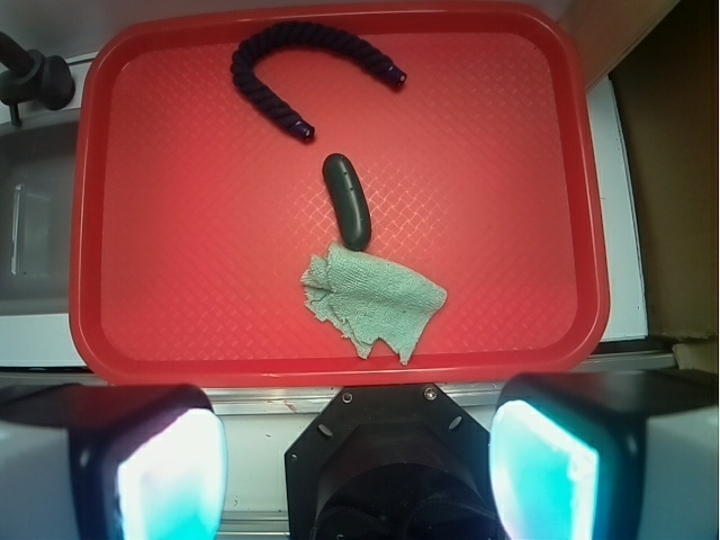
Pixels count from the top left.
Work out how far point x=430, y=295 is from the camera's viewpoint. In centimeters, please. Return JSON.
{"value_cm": 26.6}

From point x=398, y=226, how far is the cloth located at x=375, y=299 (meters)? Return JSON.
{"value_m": 0.061}

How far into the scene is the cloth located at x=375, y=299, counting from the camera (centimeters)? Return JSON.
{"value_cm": 26.6}

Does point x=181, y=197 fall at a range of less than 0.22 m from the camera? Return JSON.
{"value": false}

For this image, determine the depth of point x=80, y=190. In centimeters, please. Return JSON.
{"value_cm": 27.7}

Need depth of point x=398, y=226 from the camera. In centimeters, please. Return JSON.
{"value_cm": 28.4}

